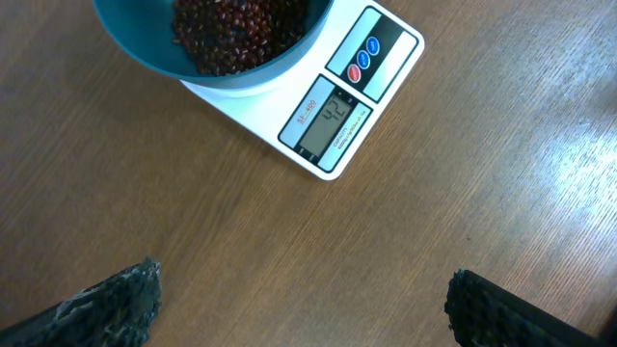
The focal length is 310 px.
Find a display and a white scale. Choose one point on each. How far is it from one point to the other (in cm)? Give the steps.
Display: at (333, 115), depth ~ 26.9 cm
White scale: at (313, 114), depth ~ 26.9 cm
Offset across the image ~ 1.7 cm
Depth offset = 26.9 - 26.9 = 0.0 cm
Distance = sqrt(offset across the image**2 + depth offset**2) = sqrt(1.7**2 + 0.0**2) = 1.7 cm
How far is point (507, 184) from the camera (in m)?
0.271
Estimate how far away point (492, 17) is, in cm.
28.2
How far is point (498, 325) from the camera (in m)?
0.076
